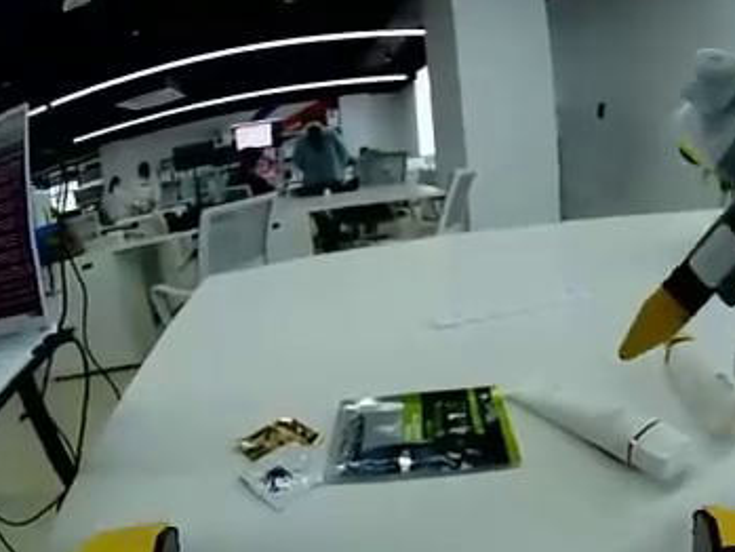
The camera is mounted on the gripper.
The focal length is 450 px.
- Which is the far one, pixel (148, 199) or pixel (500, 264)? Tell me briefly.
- Depth comparison of pixel (148, 199) and pixel (500, 264): the farther is pixel (148, 199).
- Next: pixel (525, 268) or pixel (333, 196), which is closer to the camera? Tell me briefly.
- In the comparison between pixel (525, 268) and pixel (333, 196), the closer to the camera is pixel (525, 268).
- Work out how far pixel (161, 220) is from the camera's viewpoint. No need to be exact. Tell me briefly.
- Pixel (161, 220) sits 2.5 m from the camera.
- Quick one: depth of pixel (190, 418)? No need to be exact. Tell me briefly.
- Along the camera's viewing axis, pixel (190, 418) is 0.5 m out.
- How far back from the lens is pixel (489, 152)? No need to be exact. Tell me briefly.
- The z-distance from the camera to pixel (489, 152) is 3.0 m.
